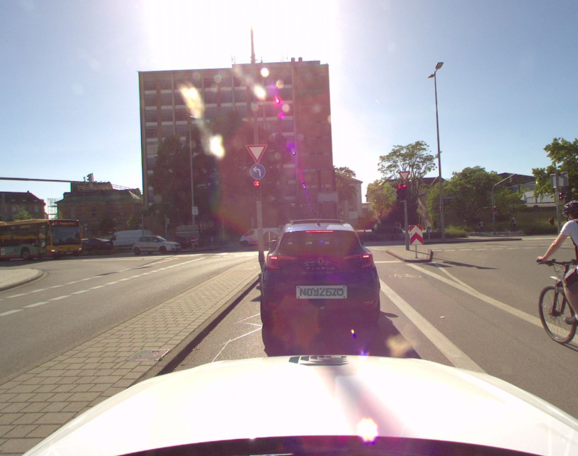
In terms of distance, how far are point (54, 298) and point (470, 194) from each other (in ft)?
134

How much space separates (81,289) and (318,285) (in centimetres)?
799

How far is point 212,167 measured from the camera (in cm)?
5112

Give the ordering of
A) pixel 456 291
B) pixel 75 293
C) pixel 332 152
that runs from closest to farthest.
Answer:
pixel 456 291
pixel 75 293
pixel 332 152

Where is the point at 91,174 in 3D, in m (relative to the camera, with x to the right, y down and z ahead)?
(-14.99, -4.06, 28.18)

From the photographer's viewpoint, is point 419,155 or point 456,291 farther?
point 419,155

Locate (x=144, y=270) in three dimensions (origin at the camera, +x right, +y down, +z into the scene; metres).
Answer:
(-5.67, 1.67, 14.53)

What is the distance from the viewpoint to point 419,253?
48.6 ft

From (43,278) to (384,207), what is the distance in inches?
2792

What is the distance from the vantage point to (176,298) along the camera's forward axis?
23.2ft

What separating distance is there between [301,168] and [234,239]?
32.6 m

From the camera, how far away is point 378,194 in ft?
254

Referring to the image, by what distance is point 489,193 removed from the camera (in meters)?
39.2

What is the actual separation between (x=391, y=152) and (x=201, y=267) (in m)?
57.7

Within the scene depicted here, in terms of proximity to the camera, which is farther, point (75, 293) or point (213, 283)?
point (75, 293)

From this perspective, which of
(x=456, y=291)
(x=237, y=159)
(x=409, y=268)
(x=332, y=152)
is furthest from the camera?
(x=332, y=152)

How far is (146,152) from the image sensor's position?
8175cm

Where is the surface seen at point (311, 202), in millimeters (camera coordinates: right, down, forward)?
(5311, -5812, 79456)

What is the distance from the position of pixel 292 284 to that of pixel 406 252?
459 inches

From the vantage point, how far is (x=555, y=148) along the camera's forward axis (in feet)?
142

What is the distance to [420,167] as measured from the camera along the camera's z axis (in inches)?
2500

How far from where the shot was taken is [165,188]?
53.3m

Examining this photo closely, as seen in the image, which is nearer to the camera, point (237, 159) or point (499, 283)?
point (499, 283)
